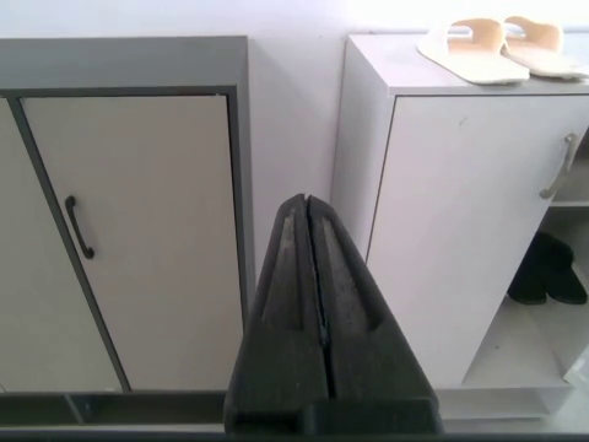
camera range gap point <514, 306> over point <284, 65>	0.316 metres.
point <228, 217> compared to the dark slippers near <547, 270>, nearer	Point <228, 217>.
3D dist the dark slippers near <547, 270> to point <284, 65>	0.713 metres.
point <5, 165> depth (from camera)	0.524 metres.
